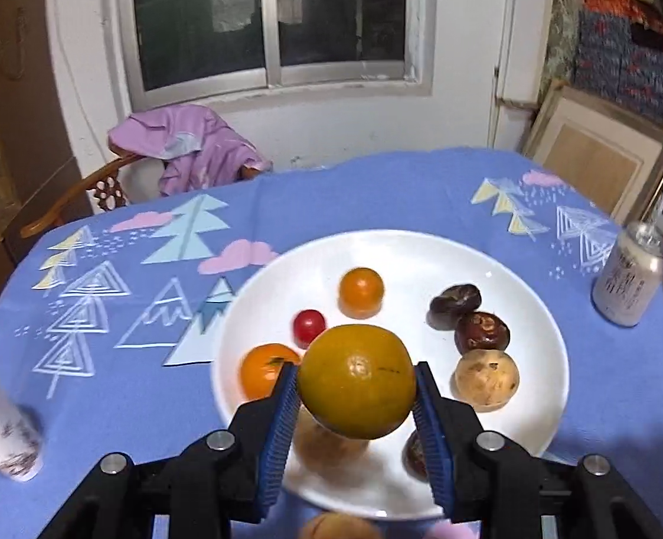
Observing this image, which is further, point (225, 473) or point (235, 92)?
point (235, 92)

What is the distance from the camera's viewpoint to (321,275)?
32.7 centimetres

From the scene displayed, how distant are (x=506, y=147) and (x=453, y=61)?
0.473 m

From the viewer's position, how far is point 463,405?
91 mm

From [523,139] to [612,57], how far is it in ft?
1.939

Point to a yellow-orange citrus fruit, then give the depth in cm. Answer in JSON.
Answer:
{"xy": [357, 381], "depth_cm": 9.6}

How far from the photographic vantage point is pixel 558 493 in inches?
2.22

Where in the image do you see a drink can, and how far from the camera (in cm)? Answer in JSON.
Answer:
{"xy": [630, 275], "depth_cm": 24.8}

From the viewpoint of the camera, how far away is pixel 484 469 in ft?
0.219

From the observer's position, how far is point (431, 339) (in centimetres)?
27.9

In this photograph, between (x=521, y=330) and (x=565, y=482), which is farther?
(x=521, y=330)

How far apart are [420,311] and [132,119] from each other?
1.006m

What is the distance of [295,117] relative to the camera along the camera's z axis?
4.062ft

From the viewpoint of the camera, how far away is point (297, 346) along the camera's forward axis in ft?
0.902

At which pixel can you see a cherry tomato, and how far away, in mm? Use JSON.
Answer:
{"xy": [309, 324], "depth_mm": 268}

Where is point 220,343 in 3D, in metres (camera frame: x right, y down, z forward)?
(-0.080, 0.052, 0.247)

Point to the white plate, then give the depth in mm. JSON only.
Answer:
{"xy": [536, 331], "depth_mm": 253}

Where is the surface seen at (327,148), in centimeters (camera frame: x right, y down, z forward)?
(-1.7, -45.9, 133.1)

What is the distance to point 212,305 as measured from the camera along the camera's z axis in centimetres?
33.1

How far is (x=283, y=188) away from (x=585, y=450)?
45.8 centimetres

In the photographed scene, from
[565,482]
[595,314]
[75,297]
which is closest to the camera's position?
[565,482]
